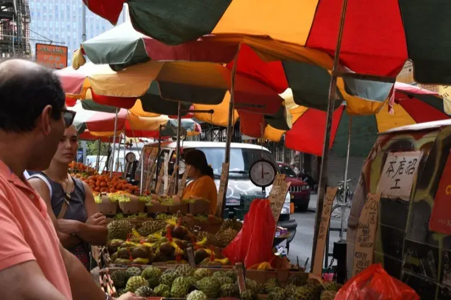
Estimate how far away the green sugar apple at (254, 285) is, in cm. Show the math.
Edges: (245, 283), (263, 290)
Actual span ≈ 13.9 cm
Apparent span = √((263 - 245)² + (290 - 283)²) = 19 px
Focal length ≈ 510 px
Distance = focal length × actual span / apparent span = 510 × 13.9 / 19 = 373.1 cm
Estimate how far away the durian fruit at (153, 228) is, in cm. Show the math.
Edges: (138, 232), (164, 221)
Actual span ≈ 30.3 cm
Apparent span = √((164 - 138)² + (232 - 221)²) = 28 px
Distance = focal length × actual span / apparent span = 510 × 30.3 / 28 = 551.9 cm
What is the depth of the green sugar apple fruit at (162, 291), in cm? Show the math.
Edges: (153, 290), (170, 290)
Actual span ≈ 11.7 cm
Apparent span = 170 - 153 = 17 px
Distance = focal length × actual span / apparent span = 510 × 11.7 / 17 = 351.0 cm
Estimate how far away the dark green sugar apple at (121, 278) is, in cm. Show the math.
Edges: (120, 269), (120, 288)
Actual span ≈ 13.5 cm
Apparent span = 288 - 269 = 19 px
Distance = focal length × actual span / apparent span = 510 × 13.5 / 19 = 362.4 cm
